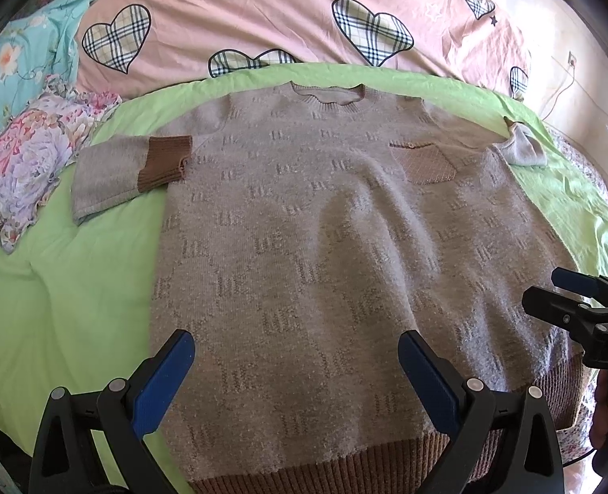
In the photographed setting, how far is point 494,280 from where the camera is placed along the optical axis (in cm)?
18.0

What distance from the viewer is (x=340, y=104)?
1.261ft

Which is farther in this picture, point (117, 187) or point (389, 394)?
point (117, 187)

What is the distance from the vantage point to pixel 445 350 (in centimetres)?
14.7

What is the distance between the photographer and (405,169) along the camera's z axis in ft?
0.962

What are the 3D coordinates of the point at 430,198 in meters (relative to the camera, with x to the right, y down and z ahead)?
(0.149, -0.058, 0.263)

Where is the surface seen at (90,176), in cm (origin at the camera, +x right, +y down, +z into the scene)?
(-28.5, -10.0, 23.4)

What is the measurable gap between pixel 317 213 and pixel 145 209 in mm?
196

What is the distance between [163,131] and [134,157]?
3.87 inches

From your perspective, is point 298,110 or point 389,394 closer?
point 389,394

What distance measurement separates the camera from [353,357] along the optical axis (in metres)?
0.147

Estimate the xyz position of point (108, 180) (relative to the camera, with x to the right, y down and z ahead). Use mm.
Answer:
(-249, -90, 239)

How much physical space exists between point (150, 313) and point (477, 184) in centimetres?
38.5

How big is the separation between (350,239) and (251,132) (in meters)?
0.221

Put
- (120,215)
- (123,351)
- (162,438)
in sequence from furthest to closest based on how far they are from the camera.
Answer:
(120,215), (123,351), (162,438)

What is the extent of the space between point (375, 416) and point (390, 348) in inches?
1.81

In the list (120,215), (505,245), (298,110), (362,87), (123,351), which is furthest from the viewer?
(362,87)

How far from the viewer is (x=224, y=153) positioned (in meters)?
0.292

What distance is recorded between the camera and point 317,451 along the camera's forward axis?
0.111 meters

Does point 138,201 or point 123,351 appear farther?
point 138,201

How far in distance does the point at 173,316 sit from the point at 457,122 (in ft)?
1.790

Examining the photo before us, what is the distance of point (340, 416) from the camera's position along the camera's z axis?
0.123m

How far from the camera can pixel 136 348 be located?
0.151 meters
